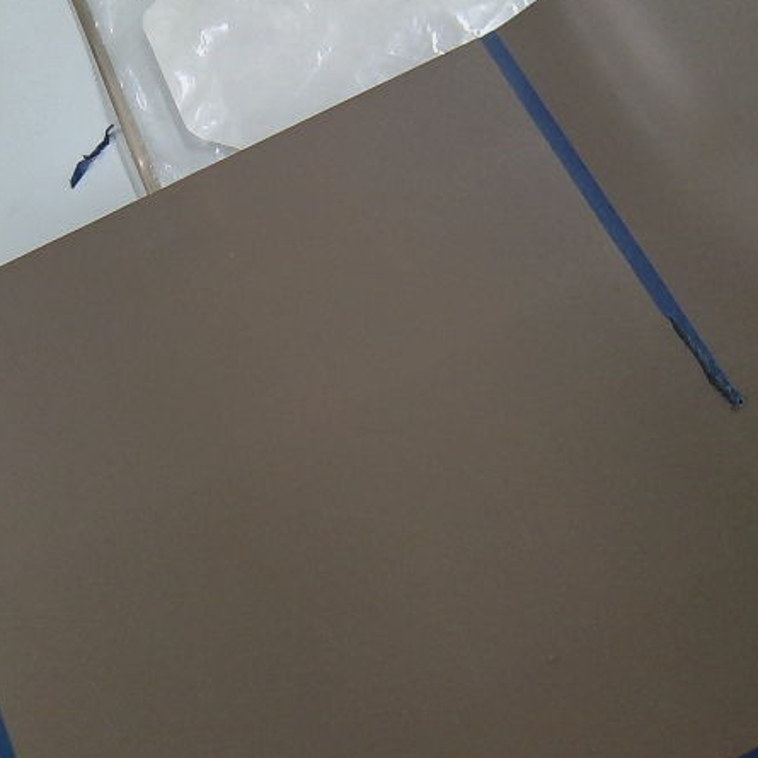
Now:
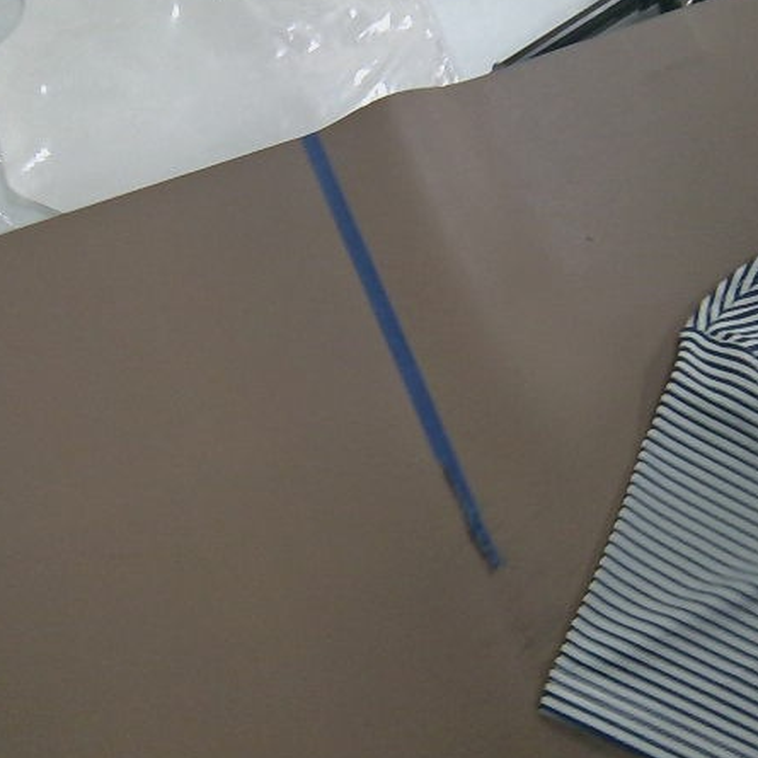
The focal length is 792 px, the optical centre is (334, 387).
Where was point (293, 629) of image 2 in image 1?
[558, 479]
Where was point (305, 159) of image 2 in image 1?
[488, 56]
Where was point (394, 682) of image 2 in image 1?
[661, 516]
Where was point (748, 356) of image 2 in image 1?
out of view
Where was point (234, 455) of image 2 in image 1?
[475, 332]
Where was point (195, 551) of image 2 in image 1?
[454, 420]
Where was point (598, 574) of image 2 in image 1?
out of view
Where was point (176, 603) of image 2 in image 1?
[446, 468]
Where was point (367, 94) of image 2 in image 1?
[507, 1]
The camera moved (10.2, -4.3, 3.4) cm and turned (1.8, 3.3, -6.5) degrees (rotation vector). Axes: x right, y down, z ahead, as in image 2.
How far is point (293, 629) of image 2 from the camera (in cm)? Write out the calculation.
Match in image 1: (558, 479)
Lens distortion: small
Corrected for the turn = (558, 479) rotated by (-1.8, -3.3, 6.5) degrees = (497, 525)
Disparity in x = 497 - 293 = 204 px
Pixels from centre = 497 - 334 = 163 px
Depth = (focal length · move right - pixels from centre · move ahead) / disparity = (792 · 10.2 - 163 · 3.4) / 204 = (8078.4 - 554.2) / 204 = 7524.2 / 204 = 36.9 cm
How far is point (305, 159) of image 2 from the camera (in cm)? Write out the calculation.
Match in image 1: (488, 56)
Lens distortion: small
Corrected for the turn = (488, 56) rotated by (-1.8, -3.3, 6.5) degrees = (474, 105)
Disparity in x = 474 - 305 = 169 px
Pixels from centre = 474 - 334 = 140 px
Depth = (focal length · move right - pixels from centre · move ahead) / disparity = (792 · 10.2 - 140 · 3.4) / 169 = (8078.4 - 476) / 169 = 7602.4 / 169 = 45.0 cm
